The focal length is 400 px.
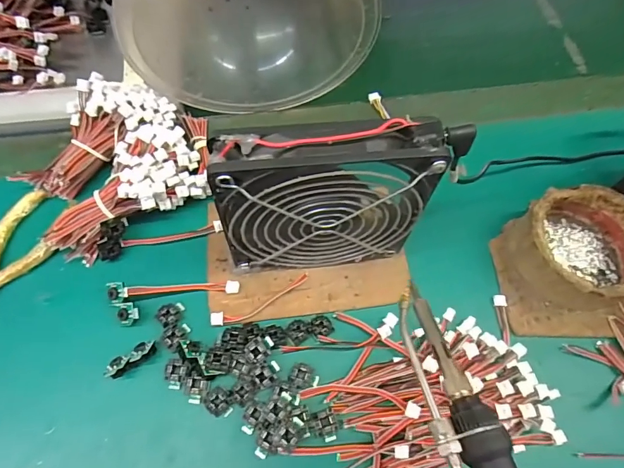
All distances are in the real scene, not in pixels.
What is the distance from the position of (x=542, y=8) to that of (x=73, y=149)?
0.500 m

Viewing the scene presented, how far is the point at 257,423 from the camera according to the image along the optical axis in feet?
0.801

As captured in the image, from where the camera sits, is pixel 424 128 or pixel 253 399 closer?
pixel 424 128

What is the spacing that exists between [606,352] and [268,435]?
23.4cm

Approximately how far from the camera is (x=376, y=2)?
0.267 metres

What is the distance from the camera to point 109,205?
282 millimetres

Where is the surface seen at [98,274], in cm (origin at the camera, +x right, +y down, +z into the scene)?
(-15.4, 2.9, 29.1)

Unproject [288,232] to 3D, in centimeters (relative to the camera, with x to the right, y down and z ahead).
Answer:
(-1.4, -0.1, 24.1)

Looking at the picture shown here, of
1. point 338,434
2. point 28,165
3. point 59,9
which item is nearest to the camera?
point 338,434

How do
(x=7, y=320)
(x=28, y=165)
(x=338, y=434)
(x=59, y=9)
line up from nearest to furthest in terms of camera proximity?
(x=338, y=434) < (x=7, y=320) < (x=28, y=165) < (x=59, y=9)

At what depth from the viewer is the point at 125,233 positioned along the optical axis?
0.960 ft

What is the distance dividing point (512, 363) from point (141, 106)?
1.055ft

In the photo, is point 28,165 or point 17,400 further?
point 28,165

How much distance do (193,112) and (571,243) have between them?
0.319 meters

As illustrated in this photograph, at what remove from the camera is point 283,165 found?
191 millimetres

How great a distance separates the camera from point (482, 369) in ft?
0.861

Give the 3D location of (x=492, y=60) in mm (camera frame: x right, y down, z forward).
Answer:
(190, -183, 425)

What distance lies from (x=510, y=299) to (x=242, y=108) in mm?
265

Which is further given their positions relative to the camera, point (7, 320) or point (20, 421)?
point (7, 320)

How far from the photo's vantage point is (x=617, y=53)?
0.568 m

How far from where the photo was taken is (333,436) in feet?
0.807

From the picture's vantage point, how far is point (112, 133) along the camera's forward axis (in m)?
0.310

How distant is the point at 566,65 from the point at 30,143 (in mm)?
512
